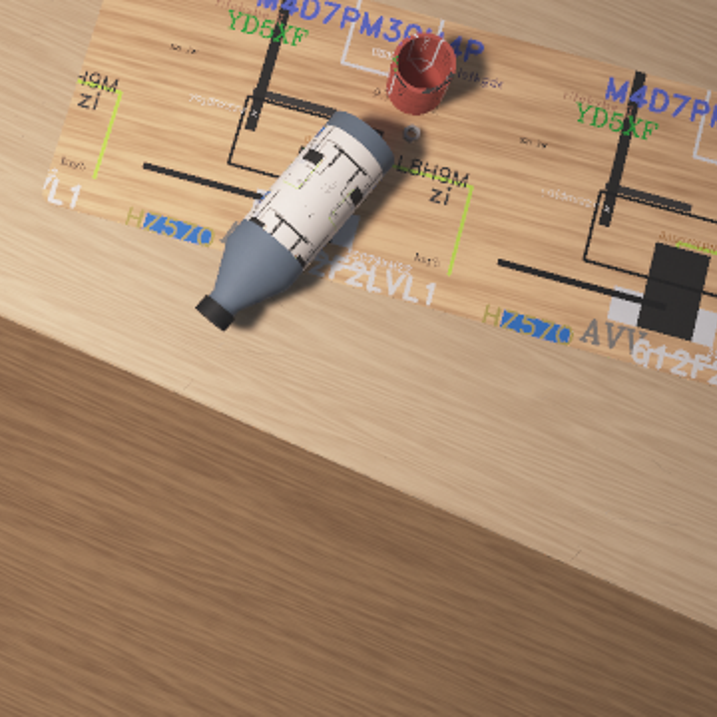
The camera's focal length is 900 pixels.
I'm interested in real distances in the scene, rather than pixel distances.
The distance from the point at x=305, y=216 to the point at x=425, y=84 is 17.3 centimeters.
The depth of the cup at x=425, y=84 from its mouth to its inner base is 4.0 centimeters.
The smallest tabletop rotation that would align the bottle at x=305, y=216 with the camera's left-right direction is 51°.
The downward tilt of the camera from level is 82°.
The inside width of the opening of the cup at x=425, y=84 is 4.3 centimeters.
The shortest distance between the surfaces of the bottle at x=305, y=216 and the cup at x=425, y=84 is 4.9 centimeters.
